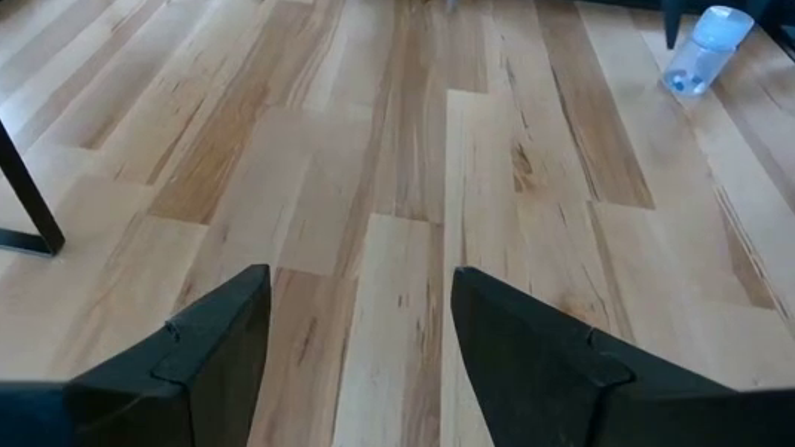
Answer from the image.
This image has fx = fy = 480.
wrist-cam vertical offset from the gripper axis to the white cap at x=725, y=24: 0.061 m up
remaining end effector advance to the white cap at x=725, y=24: 0.278 m
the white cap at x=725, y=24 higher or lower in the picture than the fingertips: higher
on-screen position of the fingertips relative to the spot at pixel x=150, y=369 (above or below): above
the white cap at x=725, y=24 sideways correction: 0.281 m right
